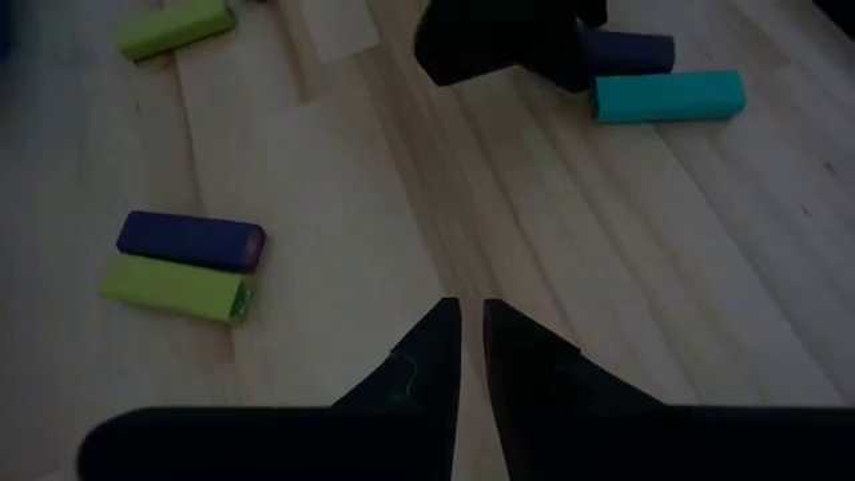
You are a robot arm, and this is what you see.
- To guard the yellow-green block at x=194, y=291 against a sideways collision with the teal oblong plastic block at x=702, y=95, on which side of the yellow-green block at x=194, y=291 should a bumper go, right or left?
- right
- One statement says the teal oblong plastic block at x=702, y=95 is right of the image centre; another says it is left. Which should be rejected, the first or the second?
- the second
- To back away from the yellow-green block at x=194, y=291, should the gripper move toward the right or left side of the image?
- right
